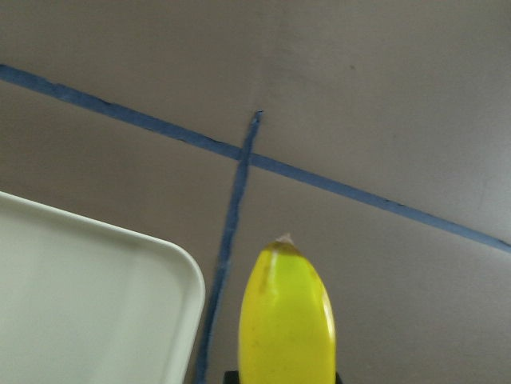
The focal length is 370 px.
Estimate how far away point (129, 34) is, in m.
0.256
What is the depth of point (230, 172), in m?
0.274
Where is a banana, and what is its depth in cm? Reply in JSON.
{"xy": [286, 332], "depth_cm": 15.2}
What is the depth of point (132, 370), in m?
0.234
